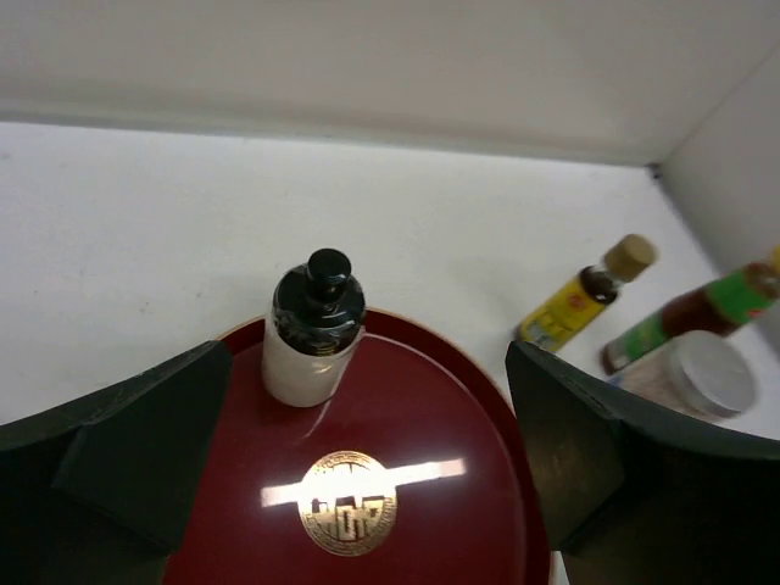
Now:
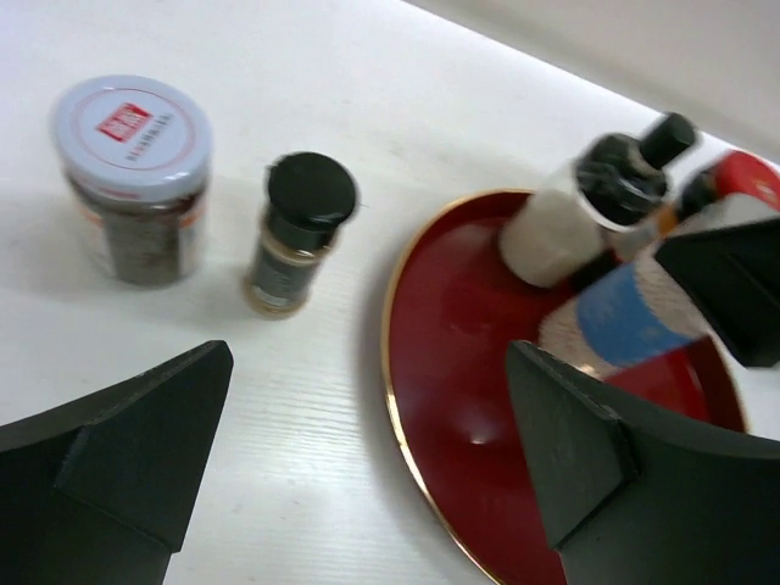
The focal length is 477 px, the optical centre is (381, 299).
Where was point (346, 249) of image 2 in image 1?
hidden
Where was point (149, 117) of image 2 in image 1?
out of view
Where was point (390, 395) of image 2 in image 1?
out of view
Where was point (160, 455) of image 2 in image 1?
on the gripper
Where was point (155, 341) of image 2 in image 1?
out of view
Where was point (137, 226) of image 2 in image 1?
out of view
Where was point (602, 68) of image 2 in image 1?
[383, 126]
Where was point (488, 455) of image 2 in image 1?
out of view
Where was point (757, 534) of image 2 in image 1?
on the gripper
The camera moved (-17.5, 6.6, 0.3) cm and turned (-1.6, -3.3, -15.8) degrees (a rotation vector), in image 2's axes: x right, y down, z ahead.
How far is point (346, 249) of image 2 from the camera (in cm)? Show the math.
Match in image 1: hidden, so can't triangulate
Depth by eye ≈ 32.7 cm
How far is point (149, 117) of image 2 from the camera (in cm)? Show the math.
Match in image 1: out of view, so can't triangulate
Depth by eye ≈ 20.4 cm
